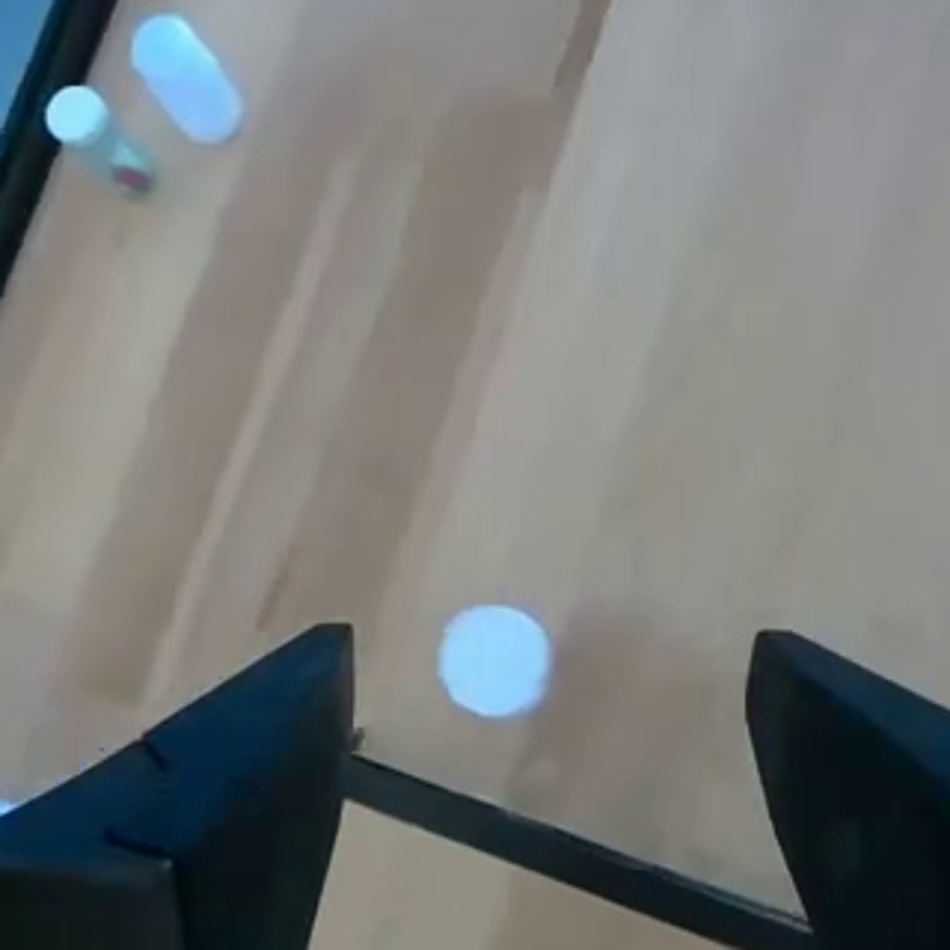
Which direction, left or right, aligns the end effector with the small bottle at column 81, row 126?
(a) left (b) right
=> (a) left
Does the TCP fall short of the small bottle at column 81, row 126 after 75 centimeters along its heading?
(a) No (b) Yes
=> (a) No
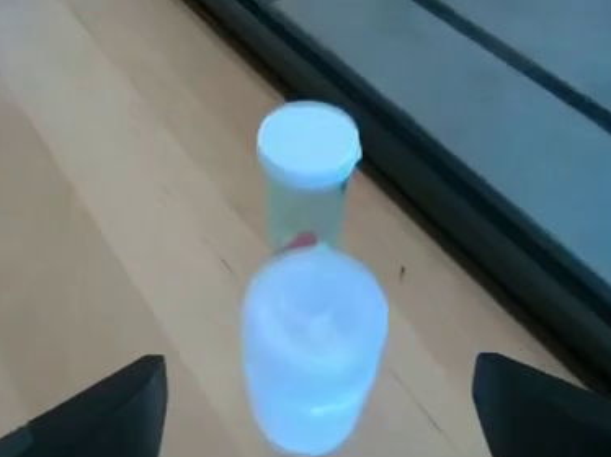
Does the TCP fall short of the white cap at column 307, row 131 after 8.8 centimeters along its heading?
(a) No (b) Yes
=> (a) No
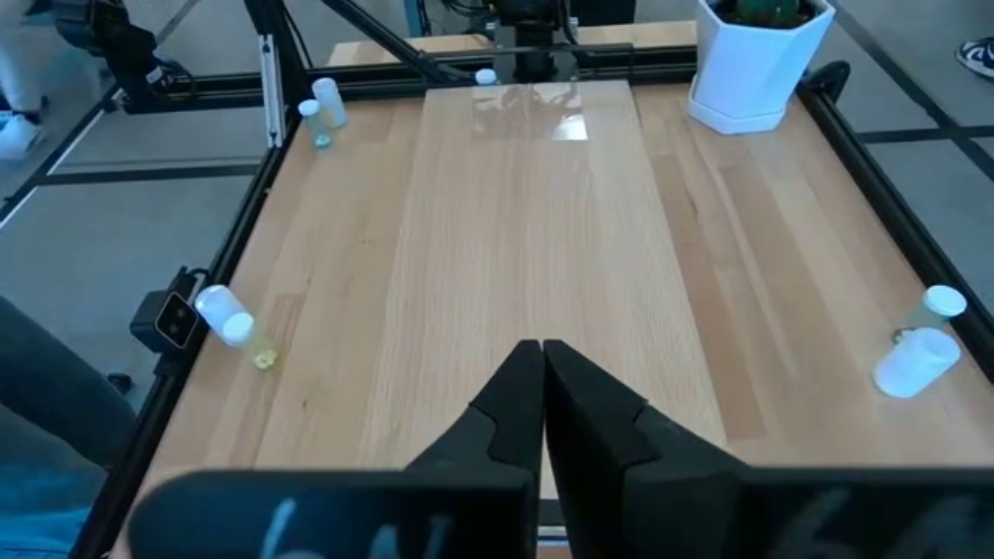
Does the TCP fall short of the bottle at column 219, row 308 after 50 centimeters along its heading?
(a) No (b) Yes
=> (a) No
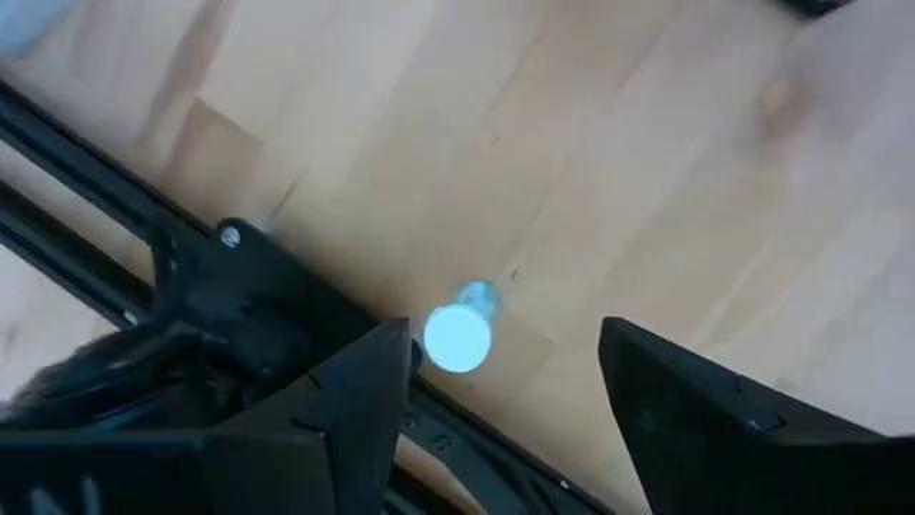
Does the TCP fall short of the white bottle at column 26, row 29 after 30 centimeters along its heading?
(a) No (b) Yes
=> (a) No
